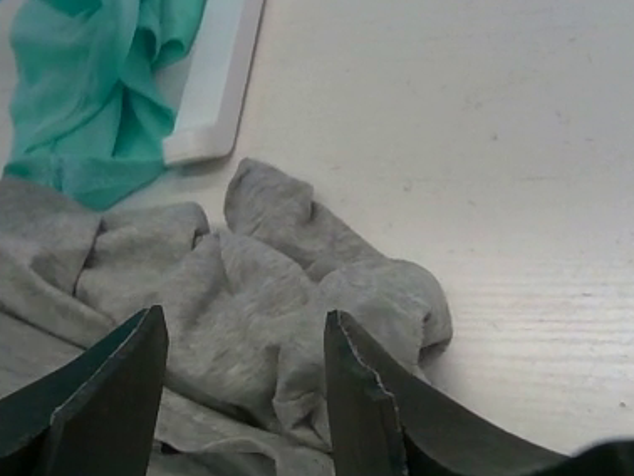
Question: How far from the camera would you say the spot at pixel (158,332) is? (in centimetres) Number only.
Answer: 14.5

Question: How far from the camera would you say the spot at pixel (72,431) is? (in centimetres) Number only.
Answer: 8.0

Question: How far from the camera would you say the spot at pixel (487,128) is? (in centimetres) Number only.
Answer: 32.2

